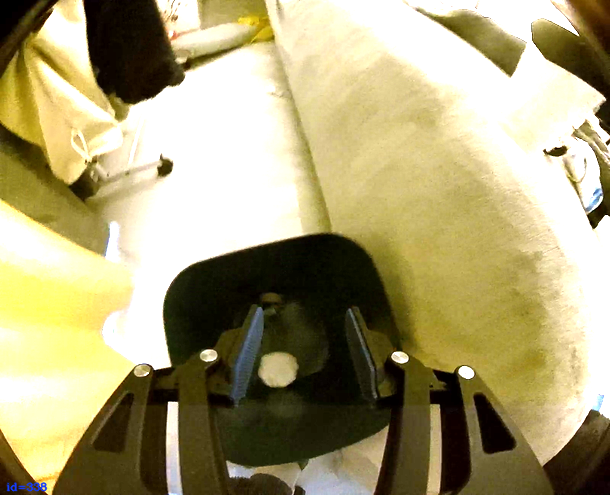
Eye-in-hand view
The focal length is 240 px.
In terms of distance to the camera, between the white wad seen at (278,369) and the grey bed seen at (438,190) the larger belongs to the white wad.
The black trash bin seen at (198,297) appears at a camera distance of 22.1 centimeters.
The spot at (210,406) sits 5.4 centimeters from the camera.
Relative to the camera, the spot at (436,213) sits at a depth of 18.1 centimeters.
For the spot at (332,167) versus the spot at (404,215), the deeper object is the spot at (332,167).
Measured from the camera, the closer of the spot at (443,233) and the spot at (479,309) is the spot at (479,309).
